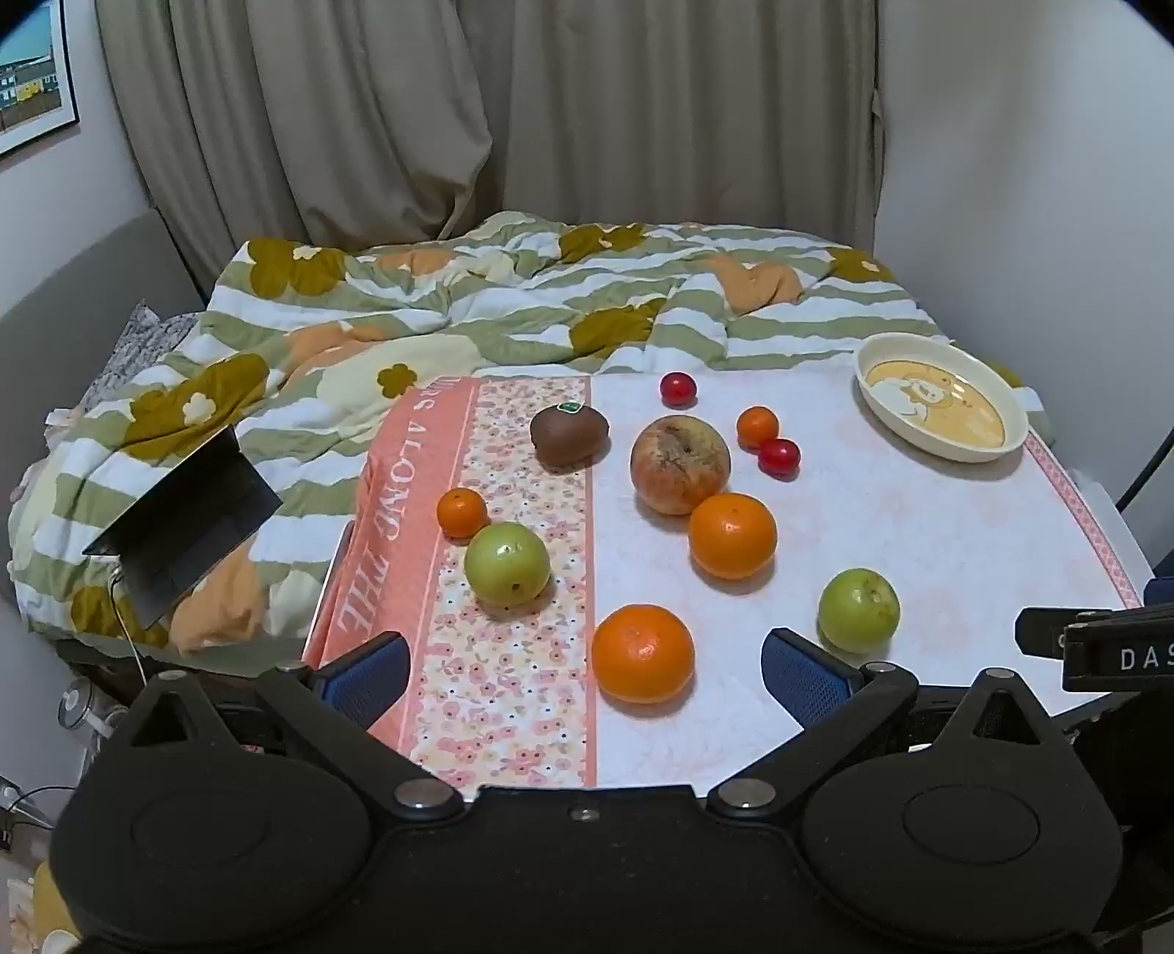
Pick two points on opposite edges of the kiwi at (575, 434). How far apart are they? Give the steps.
Physical span ≈ 6.2 cm
Edge pixels: (534, 446), (608, 425)
Span in the image = √((608 - 534)² + (446 - 425)²) = 77 px
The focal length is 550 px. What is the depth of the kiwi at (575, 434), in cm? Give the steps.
Distance from the camera = focal length × physical span / span in the image = 550 × 6.2 / 77 = 44.3 cm
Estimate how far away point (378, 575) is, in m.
0.369
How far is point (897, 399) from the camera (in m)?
0.477
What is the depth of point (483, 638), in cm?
33.9
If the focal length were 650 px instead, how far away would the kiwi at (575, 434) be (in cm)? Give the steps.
Distance from the camera = focal length × physical span / span in the image = 650 × 6.2 / 77 = 52.3 cm
